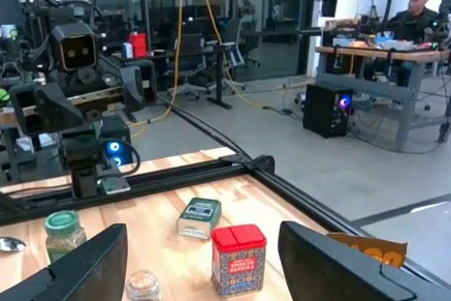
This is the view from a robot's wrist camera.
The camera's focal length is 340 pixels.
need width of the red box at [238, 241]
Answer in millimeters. I'd put it at 66 millimeters.
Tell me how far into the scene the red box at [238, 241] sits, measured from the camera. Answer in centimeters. The camera is 41.9 centimeters from the red box at [238, 241].
